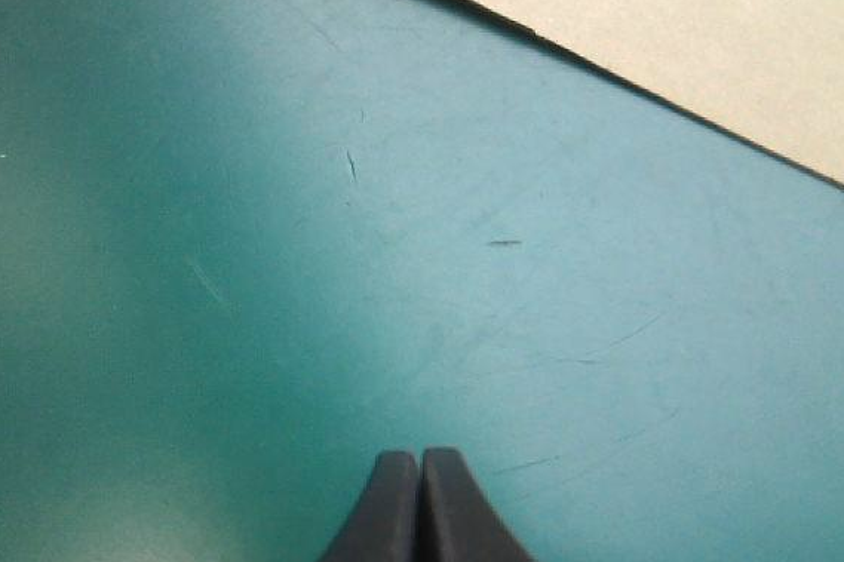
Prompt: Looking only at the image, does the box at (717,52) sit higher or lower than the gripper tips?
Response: higher

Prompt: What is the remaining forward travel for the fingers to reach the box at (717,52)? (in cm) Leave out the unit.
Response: 13.6

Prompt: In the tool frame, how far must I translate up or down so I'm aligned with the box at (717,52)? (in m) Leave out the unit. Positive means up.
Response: 0.066

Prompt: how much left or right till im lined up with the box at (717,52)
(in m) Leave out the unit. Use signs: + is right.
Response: 0.092

